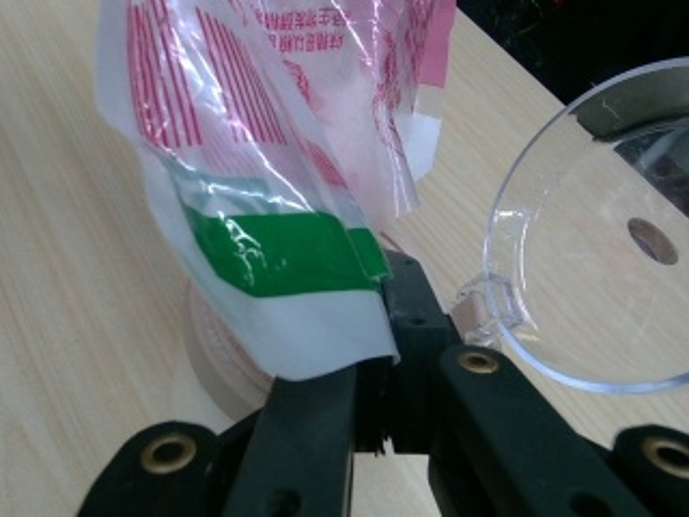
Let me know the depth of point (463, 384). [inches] 2.7in
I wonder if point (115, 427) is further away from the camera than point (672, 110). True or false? True
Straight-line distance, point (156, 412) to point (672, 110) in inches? 7.9in
